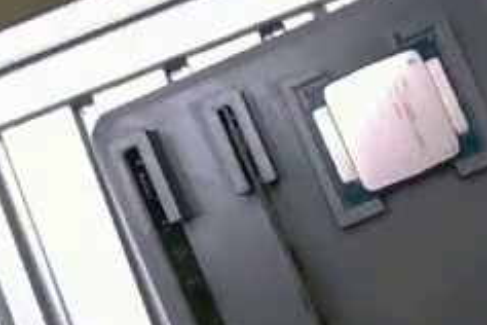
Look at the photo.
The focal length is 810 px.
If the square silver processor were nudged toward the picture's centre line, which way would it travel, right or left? left
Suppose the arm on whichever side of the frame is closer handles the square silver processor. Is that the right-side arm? yes
